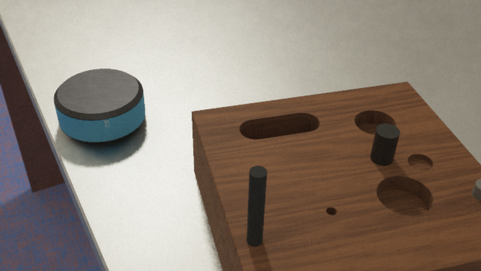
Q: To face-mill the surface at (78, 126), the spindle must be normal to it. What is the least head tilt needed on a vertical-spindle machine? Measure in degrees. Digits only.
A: 90
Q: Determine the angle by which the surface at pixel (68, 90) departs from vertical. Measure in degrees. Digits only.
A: 90
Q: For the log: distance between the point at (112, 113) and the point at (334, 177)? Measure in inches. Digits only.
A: 8.8
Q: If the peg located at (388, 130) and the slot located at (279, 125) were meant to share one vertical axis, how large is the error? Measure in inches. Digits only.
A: 3.3
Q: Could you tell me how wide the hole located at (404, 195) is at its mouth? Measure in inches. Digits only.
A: 1.5
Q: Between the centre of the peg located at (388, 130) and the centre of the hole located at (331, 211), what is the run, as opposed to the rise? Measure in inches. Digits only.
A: 2.8
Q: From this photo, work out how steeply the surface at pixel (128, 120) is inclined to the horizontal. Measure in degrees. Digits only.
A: 90
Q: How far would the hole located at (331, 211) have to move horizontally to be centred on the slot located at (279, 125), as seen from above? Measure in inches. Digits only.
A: 3.8
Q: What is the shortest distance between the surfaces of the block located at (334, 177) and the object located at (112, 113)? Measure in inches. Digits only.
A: 3.1
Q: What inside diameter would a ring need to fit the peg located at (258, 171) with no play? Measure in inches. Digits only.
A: 0.4
